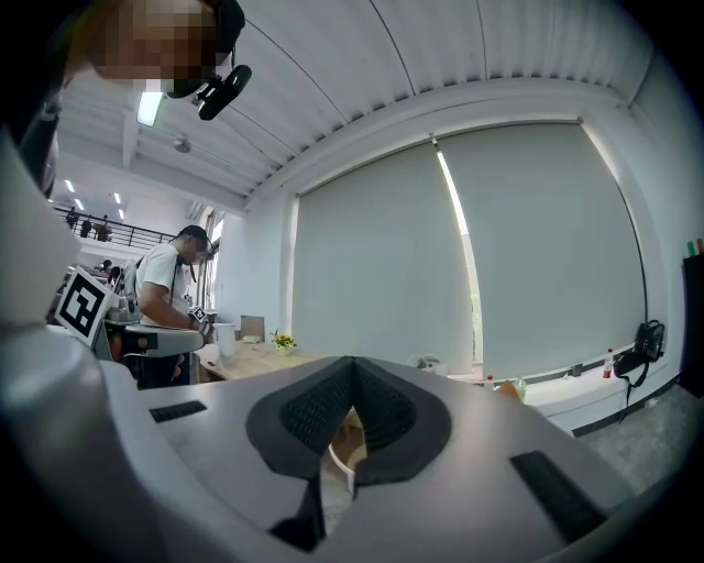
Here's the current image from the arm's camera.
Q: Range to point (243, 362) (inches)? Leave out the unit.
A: 36.6
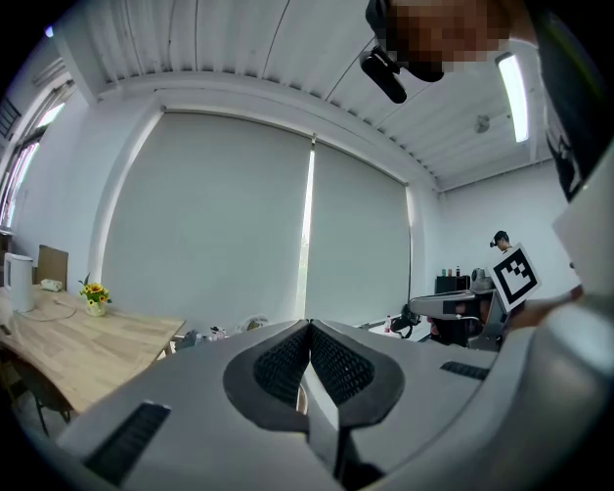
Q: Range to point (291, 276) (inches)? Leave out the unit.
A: 49.5
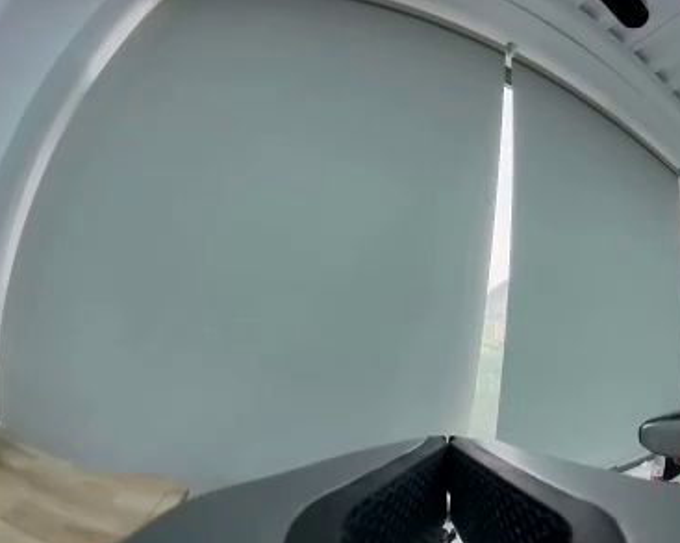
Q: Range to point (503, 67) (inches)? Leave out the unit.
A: 41.1
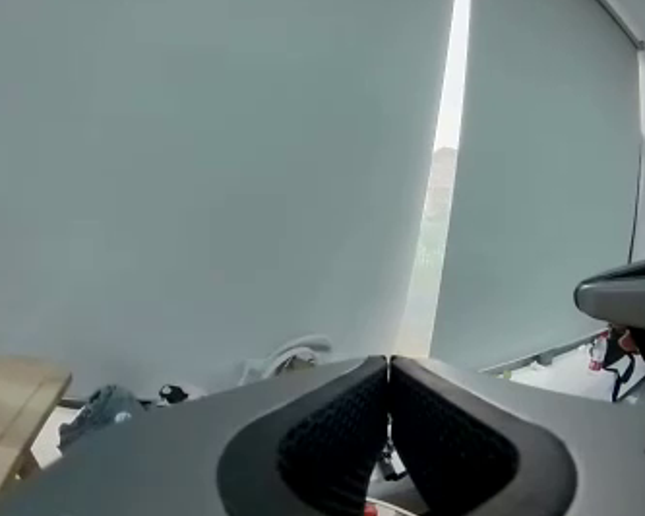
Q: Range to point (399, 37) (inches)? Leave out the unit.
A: 26.6
